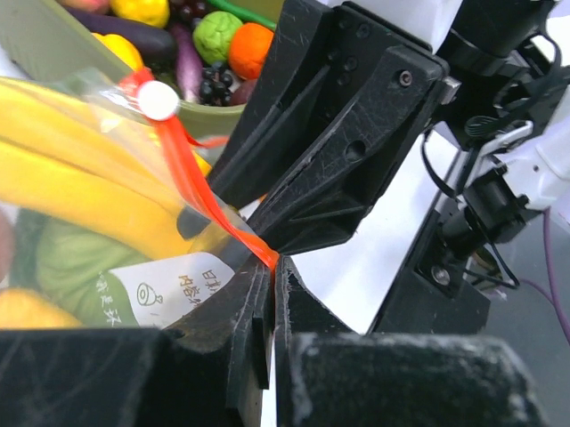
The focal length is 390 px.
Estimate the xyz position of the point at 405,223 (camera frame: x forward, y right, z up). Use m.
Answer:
(0.588, 0.184, -0.016)

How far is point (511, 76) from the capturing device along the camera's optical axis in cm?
24.6

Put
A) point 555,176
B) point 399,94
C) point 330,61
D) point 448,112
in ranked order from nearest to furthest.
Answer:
1. point 399,94
2. point 330,61
3. point 448,112
4. point 555,176

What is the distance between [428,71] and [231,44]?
0.408 m

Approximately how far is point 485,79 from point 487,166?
293 mm

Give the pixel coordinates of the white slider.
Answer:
(158, 100)

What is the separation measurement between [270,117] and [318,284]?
32.3 cm

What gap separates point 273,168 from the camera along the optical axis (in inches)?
7.88

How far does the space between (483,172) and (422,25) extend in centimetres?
41.3

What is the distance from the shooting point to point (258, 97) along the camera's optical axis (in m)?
0.181

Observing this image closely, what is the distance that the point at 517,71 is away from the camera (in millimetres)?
244

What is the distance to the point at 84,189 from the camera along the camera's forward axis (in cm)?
15.8

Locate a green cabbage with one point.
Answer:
(75, 258)

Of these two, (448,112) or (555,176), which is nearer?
(448,112)

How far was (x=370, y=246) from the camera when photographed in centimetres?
53.6

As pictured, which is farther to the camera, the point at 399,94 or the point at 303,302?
the point at 399,94

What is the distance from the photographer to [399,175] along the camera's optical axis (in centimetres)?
64.8

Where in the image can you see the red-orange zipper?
(191, 170)

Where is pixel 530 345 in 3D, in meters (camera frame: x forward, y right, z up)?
(0.546, 0.353, -0.191)

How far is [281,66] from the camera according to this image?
176 millimetres
